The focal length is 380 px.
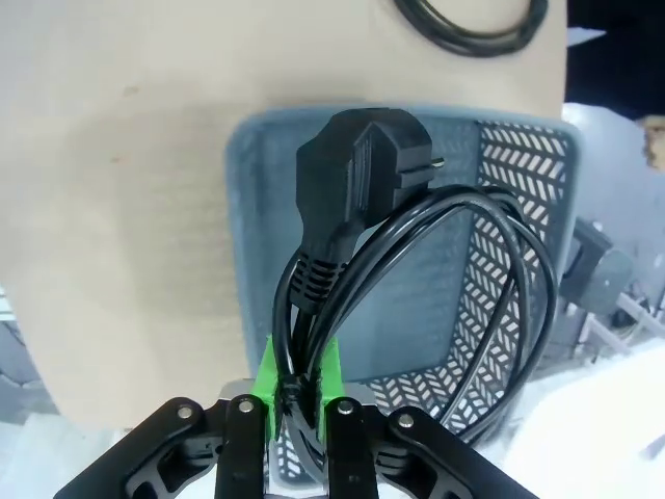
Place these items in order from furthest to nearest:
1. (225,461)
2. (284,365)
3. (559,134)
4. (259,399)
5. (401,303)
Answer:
(401,303)
(559,134)
(284,365)
(259,399)
(225,461)

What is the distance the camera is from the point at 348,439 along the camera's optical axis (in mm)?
87

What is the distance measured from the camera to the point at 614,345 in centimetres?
158.3

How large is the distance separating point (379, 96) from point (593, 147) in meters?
1.58

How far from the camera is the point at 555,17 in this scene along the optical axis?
0.28m

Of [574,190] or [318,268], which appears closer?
[318,268]

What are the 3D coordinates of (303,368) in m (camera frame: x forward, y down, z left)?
(0.127, 0.038, 0.010)

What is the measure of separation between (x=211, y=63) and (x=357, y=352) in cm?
31.0

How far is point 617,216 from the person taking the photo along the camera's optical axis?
5.008 ft

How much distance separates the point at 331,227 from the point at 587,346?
232.5 cm

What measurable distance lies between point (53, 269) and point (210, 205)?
176 millimetres

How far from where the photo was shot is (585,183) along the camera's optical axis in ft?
4.62

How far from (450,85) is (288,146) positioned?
150mm

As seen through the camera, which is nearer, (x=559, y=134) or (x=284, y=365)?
(x=284, y=365)

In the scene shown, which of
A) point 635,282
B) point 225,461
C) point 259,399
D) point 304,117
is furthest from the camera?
point 635,282

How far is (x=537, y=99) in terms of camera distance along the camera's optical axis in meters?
0.31

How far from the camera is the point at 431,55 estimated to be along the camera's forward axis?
0.28 metres

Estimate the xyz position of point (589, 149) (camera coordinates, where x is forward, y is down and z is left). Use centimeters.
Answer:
(134.4, -48.0, -112.9)

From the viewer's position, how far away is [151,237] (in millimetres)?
303

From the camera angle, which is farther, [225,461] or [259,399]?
[259,399]

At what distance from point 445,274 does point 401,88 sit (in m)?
0.19

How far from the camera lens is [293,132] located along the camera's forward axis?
0.29m

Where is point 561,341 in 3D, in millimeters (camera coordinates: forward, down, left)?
(1754, 450, -1238)
